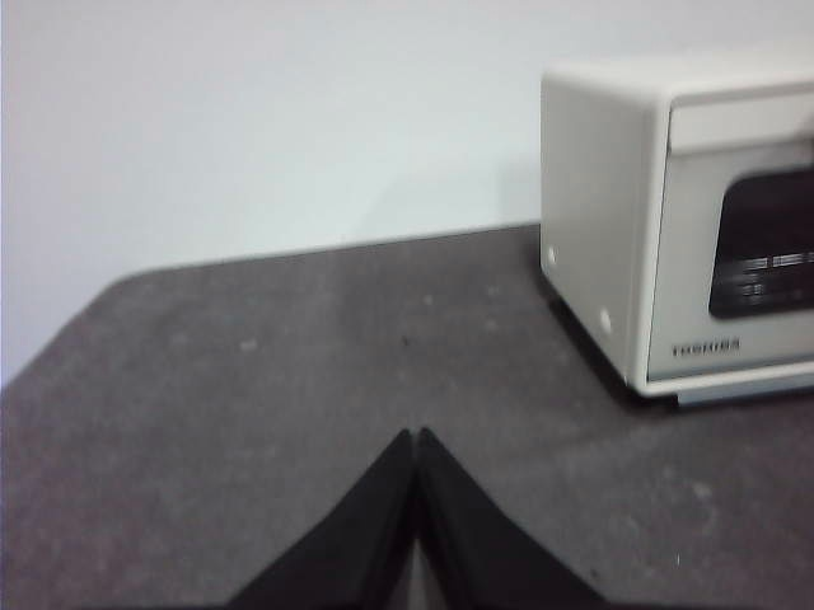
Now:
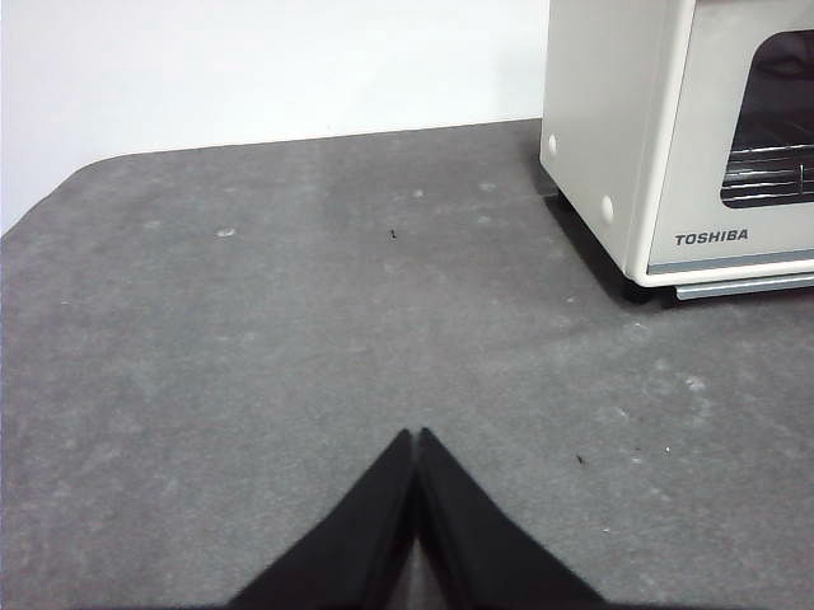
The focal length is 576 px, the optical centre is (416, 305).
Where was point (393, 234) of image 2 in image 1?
[406, 342]
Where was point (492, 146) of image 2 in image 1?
[496, 251]
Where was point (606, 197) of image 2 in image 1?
[603, 310]
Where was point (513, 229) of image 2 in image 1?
[519, 334]
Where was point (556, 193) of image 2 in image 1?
[558, 299]
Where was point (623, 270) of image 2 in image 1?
[625, 379]
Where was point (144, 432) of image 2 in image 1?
[172, 554]
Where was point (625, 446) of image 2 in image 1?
[637, 559]
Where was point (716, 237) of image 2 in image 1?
[710, 346]
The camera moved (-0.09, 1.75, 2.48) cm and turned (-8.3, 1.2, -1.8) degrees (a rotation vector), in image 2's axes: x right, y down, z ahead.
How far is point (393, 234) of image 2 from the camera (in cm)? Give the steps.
Match in image 1: (406, 342)
Lens distortion: small
With the camera's turn undone = (406, 342) rotated by (8.3, -1.2, 1.8) degrees = (394, 258)
Parallax in y = 258 - 234 = 24 px
Pixels from centre = 258 - 305 = -47 px
Depth = (focal length * move down - pixels from centre * move ahead) / parallax = (576 * 1.75 - (-47) * 2.48) / 24 = (1008 - (-116.56)) / 24 = 1124.56 / 24 = 46.9 cm
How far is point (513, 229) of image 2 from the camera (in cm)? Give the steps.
Match in image 1: (519, 334)
Lens distortion: small
With the camera's turn undone = (519, 334) rotated by (8.3, -1.2, 1.8) degrees = (507, 253)
Parallax in y = 253 - 229 = 24 px
Pixels from centre = 253 - 305 = -52 px
Depth = (focal length * move down - pixels from centre * move ahead) / parallax = (576 * 1.75 - (-52) * 2.48) / 24 = (1008 - (-128.96)) / 24 = 1136.96 / 24 = 47.4 cm
